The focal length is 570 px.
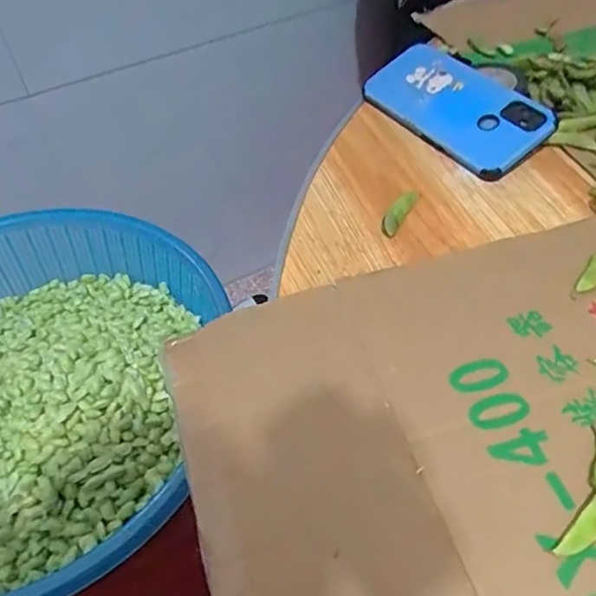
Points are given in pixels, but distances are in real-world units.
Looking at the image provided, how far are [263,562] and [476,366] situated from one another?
161 millimetres

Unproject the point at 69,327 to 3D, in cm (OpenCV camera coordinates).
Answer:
(-23.6, 3.1, 58.6)

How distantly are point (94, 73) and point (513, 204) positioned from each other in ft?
2.22

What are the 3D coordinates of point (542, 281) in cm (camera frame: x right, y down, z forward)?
(15.9, -1.1, 36.9)

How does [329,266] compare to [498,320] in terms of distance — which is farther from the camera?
[329,266]

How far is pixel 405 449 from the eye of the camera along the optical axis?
0.30 metres

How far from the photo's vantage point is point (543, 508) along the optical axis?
0.923ft

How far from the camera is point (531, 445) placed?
0.30 m

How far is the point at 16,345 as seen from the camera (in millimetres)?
596

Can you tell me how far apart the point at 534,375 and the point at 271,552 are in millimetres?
179

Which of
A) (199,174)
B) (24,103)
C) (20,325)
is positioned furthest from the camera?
(199,174)

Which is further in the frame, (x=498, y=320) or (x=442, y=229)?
(x=442, y=229)

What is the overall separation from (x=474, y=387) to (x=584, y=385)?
62 mm

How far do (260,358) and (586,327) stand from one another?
0.657 ft

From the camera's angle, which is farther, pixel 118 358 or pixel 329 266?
pixel 118 358

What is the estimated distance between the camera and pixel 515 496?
286 millimetres

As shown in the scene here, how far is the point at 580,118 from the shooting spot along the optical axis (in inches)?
18.56

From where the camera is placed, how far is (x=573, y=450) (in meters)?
0.30

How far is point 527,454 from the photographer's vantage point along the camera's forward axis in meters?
0.30

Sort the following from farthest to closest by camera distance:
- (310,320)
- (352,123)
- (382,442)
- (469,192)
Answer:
(352,123)
(469,192)
(310,320)
(382,442)

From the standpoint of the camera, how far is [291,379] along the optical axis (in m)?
0.32

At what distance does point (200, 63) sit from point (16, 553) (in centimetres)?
81.2

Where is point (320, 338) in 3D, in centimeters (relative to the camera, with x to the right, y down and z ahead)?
(1.4, 2.4, 34.1)
